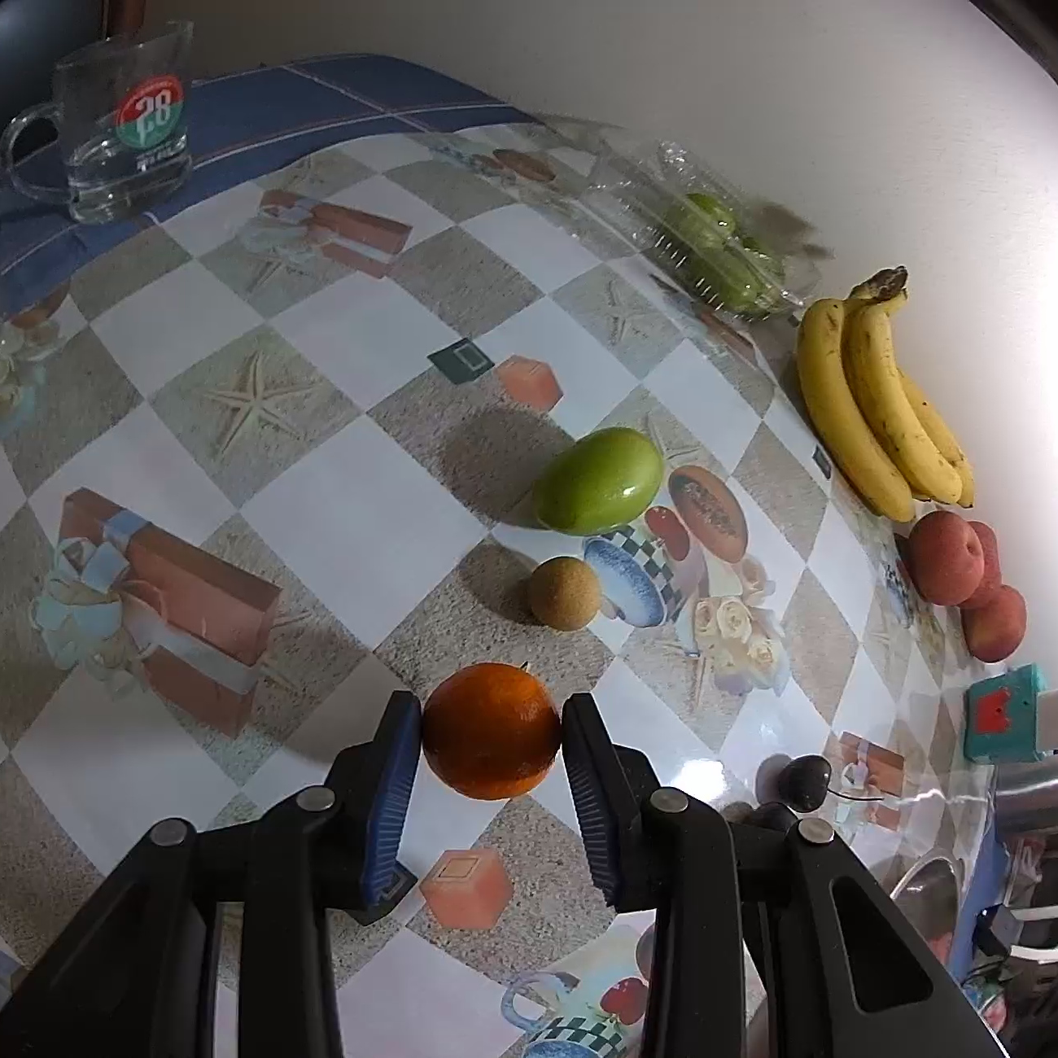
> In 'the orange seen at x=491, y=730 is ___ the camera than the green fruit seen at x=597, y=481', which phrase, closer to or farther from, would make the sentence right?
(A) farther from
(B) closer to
(B) closer to
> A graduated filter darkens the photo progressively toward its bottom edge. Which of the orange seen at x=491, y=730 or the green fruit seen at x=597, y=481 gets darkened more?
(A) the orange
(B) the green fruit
(A) the orange
